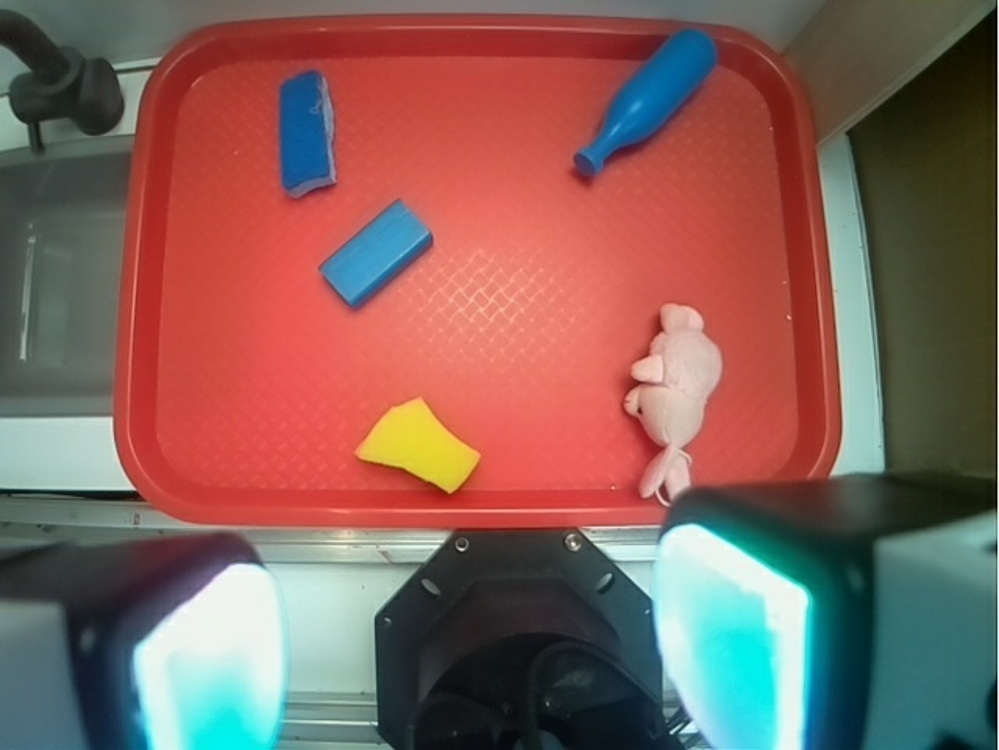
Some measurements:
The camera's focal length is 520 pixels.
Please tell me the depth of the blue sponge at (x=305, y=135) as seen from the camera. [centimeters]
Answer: ~29.0 centimeters.
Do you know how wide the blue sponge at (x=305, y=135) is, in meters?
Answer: ~0.031 meters.
